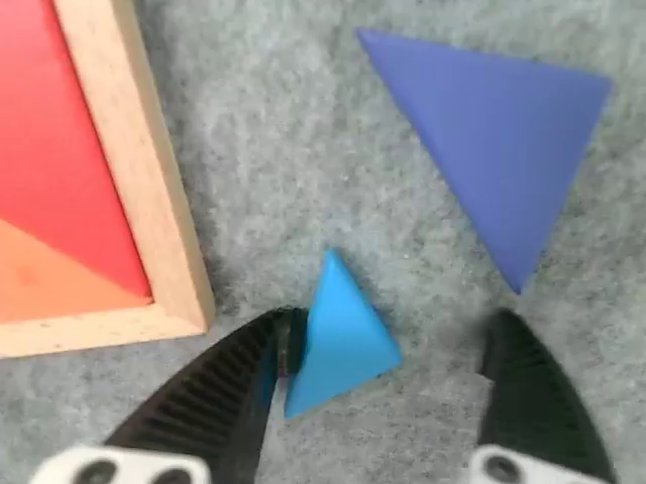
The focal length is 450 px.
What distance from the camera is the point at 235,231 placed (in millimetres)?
100

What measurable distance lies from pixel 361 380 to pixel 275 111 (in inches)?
2.52

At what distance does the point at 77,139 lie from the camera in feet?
0.267

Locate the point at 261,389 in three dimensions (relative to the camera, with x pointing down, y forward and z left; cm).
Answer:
(3.2, 9.8, 1.5)

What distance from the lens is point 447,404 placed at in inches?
4.91

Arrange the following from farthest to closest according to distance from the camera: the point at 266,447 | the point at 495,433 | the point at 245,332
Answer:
1. the point at 266,447
2. the point at 245,332
3. the point at 495,433

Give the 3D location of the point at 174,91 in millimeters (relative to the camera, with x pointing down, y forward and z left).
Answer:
(-29, 87, 30)

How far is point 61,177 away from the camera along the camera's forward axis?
0.084 m

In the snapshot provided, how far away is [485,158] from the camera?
85mm

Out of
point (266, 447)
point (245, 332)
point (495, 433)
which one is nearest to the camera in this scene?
point (495, 433)

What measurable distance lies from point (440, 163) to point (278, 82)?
3.5 centimetres

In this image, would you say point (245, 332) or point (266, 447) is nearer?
point (245, 332)

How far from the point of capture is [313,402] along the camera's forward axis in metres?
0.111

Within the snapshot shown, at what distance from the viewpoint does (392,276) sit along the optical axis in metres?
0.106

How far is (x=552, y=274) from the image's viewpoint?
107mm

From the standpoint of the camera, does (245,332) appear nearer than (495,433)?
No

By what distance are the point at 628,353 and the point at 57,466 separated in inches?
5.04

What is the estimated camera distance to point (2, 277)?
9.4 cm

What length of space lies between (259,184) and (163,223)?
0.068ft

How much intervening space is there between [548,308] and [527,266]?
0.072 feet

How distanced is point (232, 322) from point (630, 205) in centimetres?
9.4

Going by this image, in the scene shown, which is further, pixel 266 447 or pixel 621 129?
pixel 266 447

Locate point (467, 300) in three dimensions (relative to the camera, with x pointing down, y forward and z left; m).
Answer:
(0.014, 0.110, -0.032)
